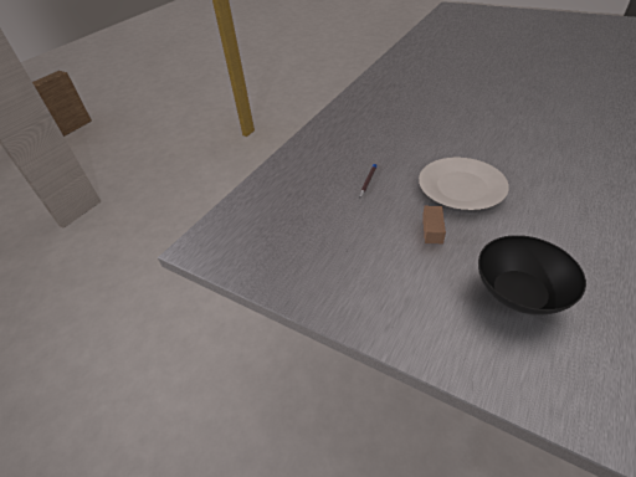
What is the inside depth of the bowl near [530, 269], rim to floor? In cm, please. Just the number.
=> 5.0
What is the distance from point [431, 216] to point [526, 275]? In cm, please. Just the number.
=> 18.5
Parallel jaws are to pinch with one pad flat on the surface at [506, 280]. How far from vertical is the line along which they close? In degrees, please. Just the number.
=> 1
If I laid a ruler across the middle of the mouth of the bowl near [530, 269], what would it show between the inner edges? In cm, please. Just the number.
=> 14.5
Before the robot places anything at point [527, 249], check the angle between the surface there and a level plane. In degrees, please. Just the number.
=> 60
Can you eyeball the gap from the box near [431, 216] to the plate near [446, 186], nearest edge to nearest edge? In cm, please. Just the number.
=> 2.1
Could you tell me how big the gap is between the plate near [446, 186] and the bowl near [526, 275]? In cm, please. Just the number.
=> 11.6
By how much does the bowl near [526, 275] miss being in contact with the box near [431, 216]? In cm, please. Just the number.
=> 7.7
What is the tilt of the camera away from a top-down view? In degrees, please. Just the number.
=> 45
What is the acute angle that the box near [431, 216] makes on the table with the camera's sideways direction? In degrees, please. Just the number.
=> 83
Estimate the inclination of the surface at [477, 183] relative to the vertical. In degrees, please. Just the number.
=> 88
